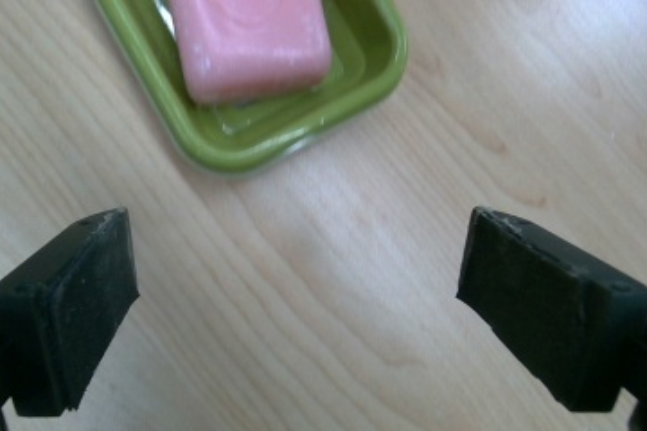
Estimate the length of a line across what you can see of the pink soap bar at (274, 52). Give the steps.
Real size ~ 5.2 cm
Edges: (180, 52), (329, 52)
Size in pixels = 329 - 180 = 149 px
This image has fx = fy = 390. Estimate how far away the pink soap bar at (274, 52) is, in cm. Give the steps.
Distance = focal length * real size / size in pixels = 390 * 5.2 / 149 = 13.6 cm
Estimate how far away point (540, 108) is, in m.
0.19
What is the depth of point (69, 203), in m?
0.16
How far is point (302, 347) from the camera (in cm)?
17.3
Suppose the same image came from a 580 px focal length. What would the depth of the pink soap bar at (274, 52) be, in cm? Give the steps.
Distance = focal length * real size / size in pixels = 580 * 5.2 / 149 = 20.2 cm
